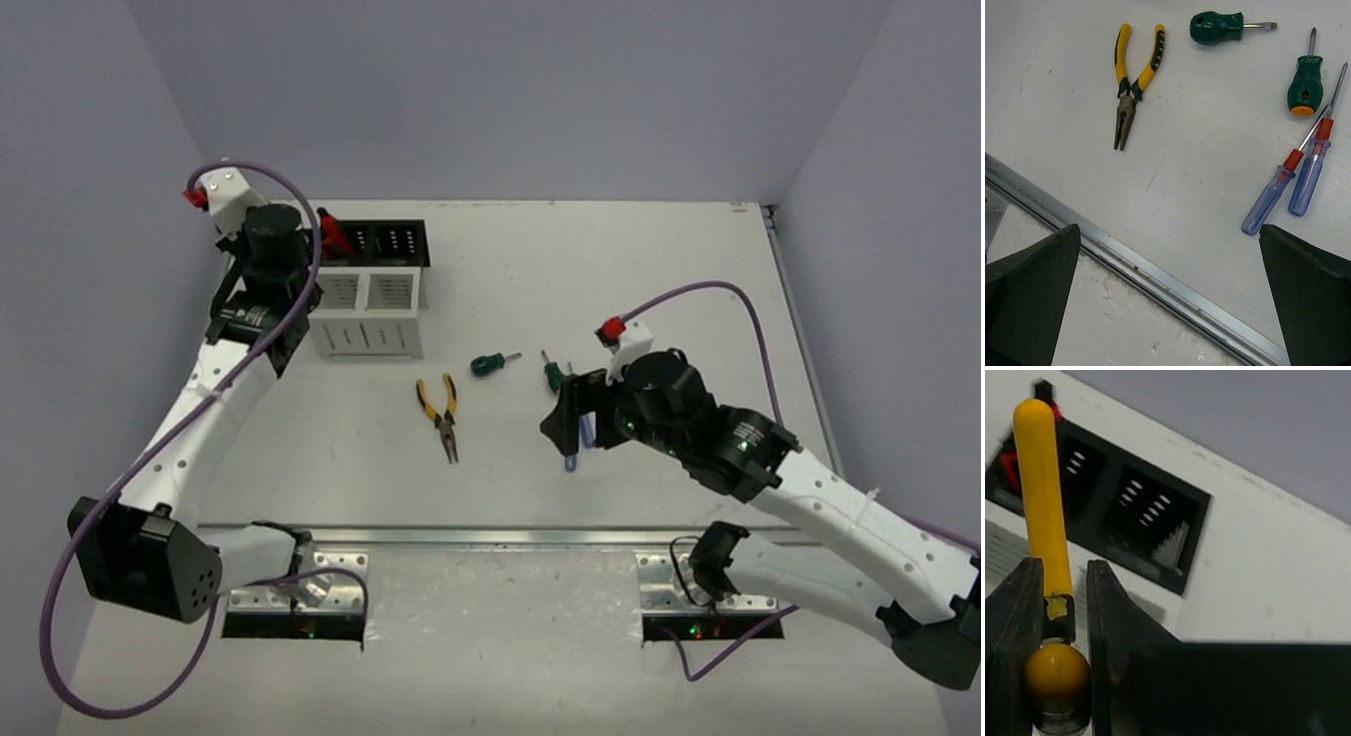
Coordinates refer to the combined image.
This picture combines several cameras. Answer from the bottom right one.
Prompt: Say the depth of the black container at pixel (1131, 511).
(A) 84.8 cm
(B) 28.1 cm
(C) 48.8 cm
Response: C

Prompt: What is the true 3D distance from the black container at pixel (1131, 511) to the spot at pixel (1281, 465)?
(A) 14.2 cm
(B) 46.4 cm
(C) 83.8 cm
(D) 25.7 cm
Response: D

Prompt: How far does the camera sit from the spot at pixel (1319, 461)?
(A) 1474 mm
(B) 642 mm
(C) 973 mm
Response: B

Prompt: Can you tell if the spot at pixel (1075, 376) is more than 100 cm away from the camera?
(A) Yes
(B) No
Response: B

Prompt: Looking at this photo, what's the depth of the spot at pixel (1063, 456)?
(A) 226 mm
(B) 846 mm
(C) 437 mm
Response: C

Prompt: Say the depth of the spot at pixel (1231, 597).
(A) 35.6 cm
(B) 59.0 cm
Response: B

